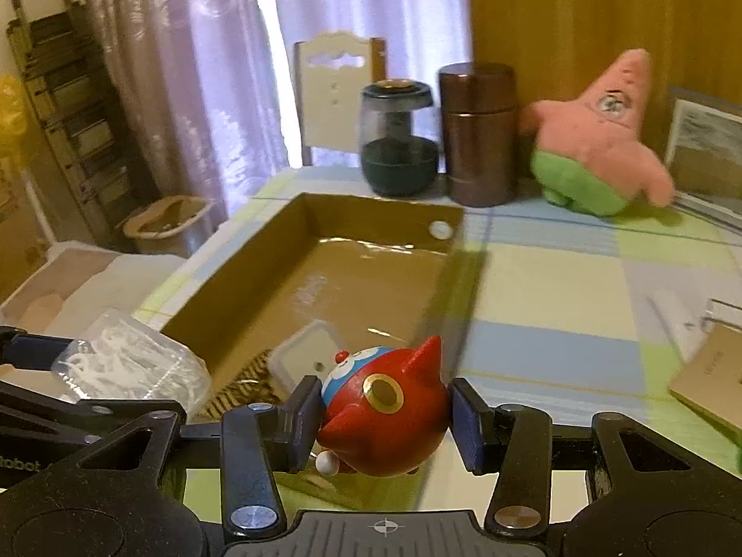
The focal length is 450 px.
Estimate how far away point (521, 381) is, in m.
0.368
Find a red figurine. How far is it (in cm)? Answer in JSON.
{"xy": [387, 399], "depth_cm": 11.8}
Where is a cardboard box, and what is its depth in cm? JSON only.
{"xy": [364, 266], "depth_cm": 52.5}
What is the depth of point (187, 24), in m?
1.499
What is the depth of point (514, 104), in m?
0.561
